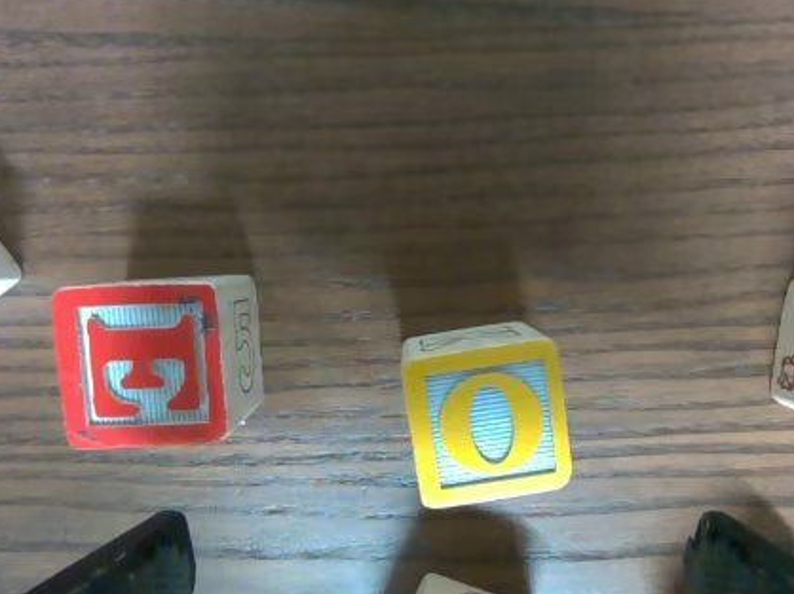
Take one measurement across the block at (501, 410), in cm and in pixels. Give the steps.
Real size ≈ 2.9 cm
Opposite edges: (409, 425), (563, 401)
Apparent size = √((563 - 409)² + (425 - 401)²) = 156 px
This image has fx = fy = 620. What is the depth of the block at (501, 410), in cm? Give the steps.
Depth = focal length × real size / apparent size = 620 × 2.9 / 156 = 11.5 cm
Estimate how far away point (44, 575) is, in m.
0.145
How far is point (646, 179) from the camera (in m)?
0.141
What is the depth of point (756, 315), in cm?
14.7
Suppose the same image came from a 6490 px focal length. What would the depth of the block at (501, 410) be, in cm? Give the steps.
Depth = focal length × real size / apparent size = 6490 × 2.9 / 156 = 120.6 cm
